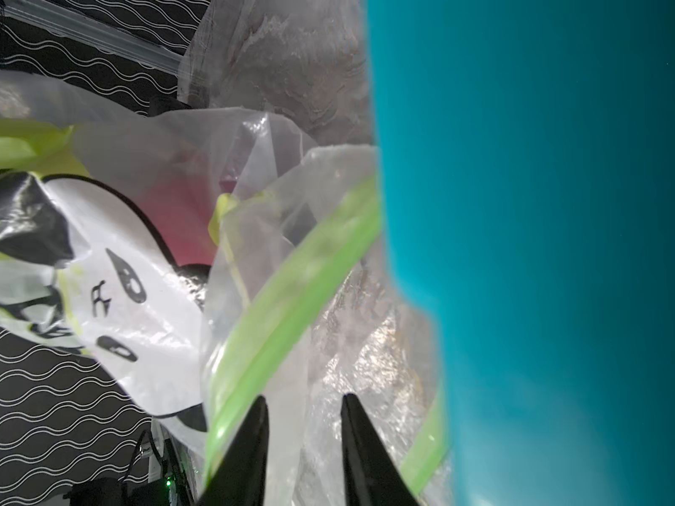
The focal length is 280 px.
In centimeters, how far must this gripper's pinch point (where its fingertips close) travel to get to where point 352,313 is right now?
6.1

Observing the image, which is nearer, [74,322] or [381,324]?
[381,324]

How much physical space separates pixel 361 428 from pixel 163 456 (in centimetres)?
59.1

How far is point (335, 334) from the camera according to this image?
0.526ft

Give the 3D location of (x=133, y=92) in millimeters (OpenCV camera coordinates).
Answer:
(-446, -326, 571)

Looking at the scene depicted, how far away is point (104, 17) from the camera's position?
20.53 inches

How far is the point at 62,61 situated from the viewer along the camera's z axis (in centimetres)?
49.3

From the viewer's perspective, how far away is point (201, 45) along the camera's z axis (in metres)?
0.36

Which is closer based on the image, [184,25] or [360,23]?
[360,23]

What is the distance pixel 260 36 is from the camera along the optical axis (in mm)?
239

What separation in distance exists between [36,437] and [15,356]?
160 mm

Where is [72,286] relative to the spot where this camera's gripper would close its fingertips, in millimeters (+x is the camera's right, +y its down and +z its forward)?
(-152, -30, 62)

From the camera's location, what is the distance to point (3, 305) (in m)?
0.16

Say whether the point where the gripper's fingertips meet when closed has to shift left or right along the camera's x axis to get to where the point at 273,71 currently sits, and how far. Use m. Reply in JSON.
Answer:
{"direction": "left", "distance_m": 0.043}

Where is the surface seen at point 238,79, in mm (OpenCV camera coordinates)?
(-101, -163, 274)

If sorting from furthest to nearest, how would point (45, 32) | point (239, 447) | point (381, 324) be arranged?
point (45, 32) > point (381, 324) > point (239, 447)

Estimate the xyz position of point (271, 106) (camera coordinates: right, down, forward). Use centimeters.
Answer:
(-5.4, -11.1, 22.4)

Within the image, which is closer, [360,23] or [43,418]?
[360,23]

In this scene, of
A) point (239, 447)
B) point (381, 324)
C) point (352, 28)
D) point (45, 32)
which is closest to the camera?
point (239, 447)

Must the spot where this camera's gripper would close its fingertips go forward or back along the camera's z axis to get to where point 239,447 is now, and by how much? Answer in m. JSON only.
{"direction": "back", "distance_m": 0.027}

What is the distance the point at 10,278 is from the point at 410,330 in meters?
0.23

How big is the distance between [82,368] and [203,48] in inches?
25.27

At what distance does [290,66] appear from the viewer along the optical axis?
20.4cm

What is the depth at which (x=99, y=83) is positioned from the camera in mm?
530

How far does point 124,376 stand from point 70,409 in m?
0.60

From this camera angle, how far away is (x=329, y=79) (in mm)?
172

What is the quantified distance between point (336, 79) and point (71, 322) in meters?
0.22
